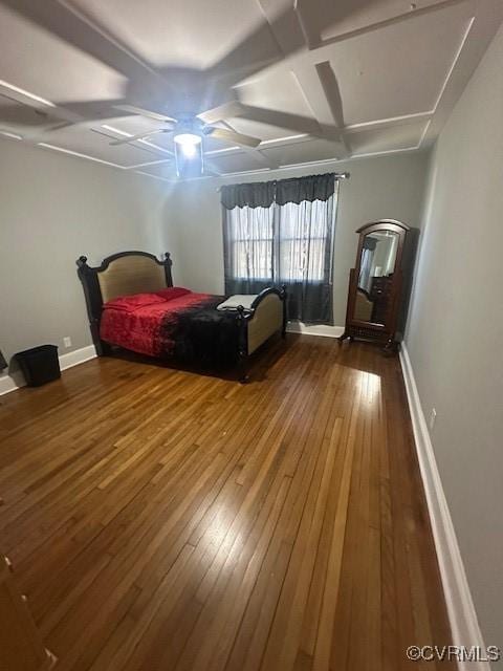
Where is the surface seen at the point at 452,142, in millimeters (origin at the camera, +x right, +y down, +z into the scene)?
(1604, -1545, 2199)

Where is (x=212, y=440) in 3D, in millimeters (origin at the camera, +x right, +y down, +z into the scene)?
(-308, 827, 2160)

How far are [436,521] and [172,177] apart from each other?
5.29 meters

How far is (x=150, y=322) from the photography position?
11.0 feet

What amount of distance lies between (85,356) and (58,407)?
1.18 m

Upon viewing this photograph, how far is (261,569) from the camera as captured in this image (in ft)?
4.26

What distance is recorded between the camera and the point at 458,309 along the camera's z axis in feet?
5.17

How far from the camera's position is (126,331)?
353 centimetres

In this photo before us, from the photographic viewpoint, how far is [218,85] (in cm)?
190

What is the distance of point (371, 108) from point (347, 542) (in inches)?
122

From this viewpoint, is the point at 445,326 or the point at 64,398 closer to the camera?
the point at 445,326

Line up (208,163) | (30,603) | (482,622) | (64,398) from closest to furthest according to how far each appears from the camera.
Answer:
(482,622), (30,603), (64,398), (208,163)

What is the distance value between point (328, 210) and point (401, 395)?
273 cm

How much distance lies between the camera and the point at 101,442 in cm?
216

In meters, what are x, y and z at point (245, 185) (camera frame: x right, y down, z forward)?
(-0.09, -2.34, 4.28)

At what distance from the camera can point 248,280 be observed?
471cm

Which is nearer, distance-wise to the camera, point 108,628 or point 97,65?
point 108,628

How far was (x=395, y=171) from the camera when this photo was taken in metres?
3.60

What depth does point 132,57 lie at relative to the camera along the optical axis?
1.62m

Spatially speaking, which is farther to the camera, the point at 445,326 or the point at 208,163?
the point at 208,163

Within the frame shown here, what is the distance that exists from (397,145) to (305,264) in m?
1.77

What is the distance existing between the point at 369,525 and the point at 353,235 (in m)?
3.62

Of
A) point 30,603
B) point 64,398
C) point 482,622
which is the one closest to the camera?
point 482,622
